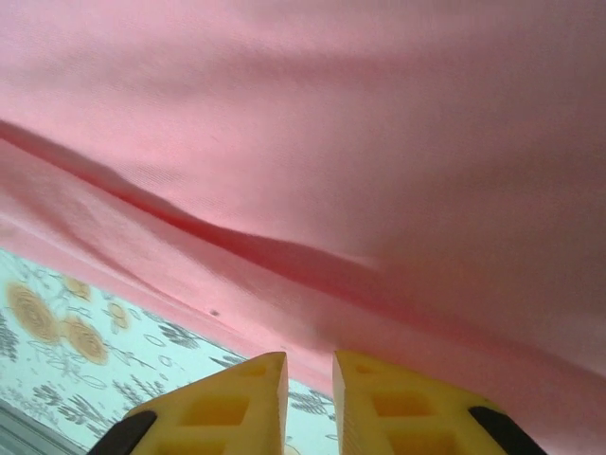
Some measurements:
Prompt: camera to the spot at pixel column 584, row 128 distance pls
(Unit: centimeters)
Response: 7.0 centimeters

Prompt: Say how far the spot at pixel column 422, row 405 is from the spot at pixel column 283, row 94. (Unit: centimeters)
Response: 7.6 centimeters

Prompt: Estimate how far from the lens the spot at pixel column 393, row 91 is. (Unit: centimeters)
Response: 8.2 centimeters

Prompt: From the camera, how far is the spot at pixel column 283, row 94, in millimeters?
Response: 93 millimeters

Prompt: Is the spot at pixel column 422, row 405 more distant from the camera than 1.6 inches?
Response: yes

